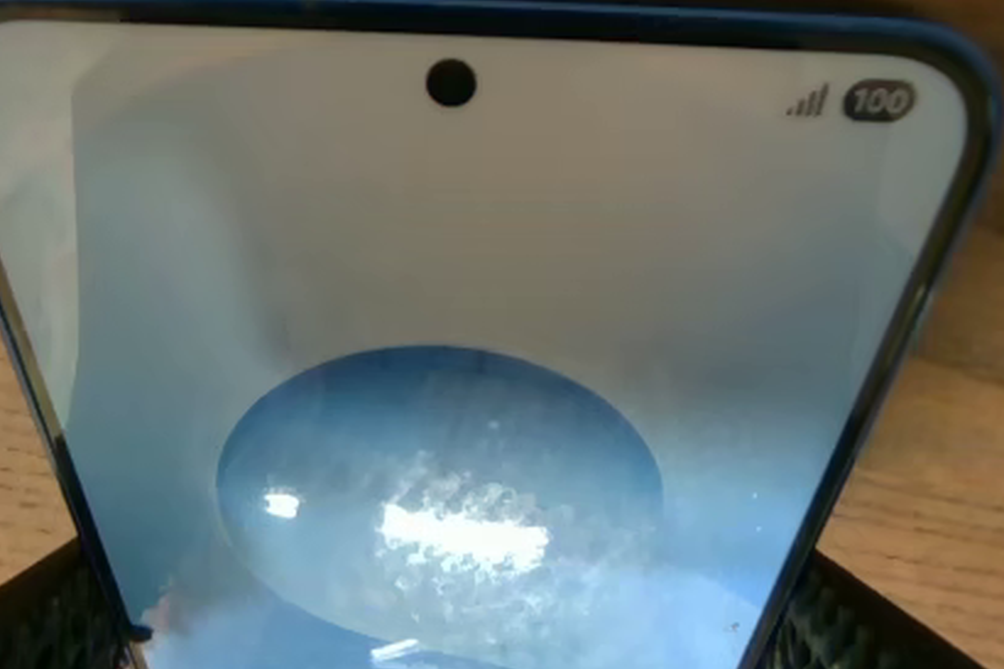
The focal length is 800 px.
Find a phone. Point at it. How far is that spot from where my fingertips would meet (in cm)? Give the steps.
Where the fingertips would meet: at (441, 584), depth ≈ 9.5 cm
Phone: at (461, 265), depth ≈ 6.8 cm
Ahead = object depth - fingertip depth = 6.8 - 9.5 = -2.7 cm
Right of the fingertips ≈ 0.2 cm
Down from the fingertips ≈ -3.7 cm
Straight-line distance = √(ahead² + right² + down²) = √((-2.7)² + 0.2² + (-3.7)²) = 4.6 cm
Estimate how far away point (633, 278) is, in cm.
6.8
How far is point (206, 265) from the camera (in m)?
0.07
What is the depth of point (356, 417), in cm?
7.6
